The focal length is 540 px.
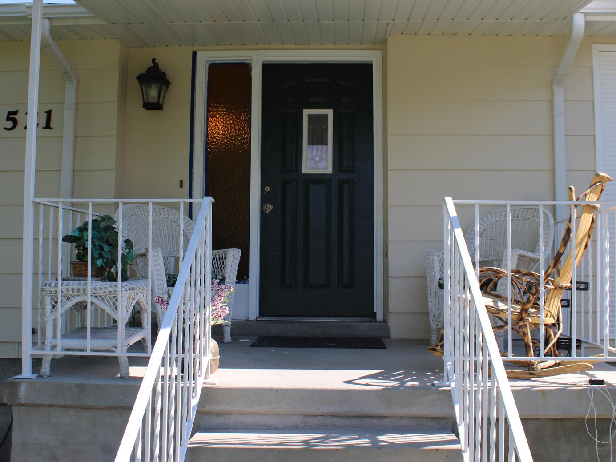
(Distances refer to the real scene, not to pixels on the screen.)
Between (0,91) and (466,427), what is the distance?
3.81 meters

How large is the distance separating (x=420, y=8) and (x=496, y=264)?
173cm

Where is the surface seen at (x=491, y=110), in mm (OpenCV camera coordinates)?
(1292, -851, 3812)

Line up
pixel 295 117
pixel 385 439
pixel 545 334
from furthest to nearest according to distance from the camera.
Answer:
pixel 295 117, pixel 545 334, pixel 385 439

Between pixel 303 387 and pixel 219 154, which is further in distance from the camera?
pixel 219 154

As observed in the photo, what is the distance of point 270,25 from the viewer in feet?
12.0

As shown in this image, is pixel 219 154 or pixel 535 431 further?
pixel 219 154

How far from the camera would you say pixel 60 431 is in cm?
244

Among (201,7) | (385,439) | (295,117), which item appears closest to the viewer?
(385,439)

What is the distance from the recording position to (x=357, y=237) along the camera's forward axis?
13.1 ft

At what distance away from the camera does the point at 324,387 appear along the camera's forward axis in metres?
2.42

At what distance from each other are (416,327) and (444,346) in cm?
122

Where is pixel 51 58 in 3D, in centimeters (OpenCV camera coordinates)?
(-176, -118, 371)

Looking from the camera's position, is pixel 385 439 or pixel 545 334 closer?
pixel 385 439

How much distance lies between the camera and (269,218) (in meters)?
4.02

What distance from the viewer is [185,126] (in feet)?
13.0

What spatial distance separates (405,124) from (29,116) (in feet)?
7.75

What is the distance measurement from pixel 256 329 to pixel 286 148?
4.41 ft

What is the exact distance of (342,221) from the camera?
13.1ft

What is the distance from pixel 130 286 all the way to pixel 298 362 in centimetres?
98

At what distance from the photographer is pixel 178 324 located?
7.28 ft

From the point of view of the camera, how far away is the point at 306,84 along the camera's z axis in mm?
4070

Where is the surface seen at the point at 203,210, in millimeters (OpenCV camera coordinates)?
(-481, -95, 2496)
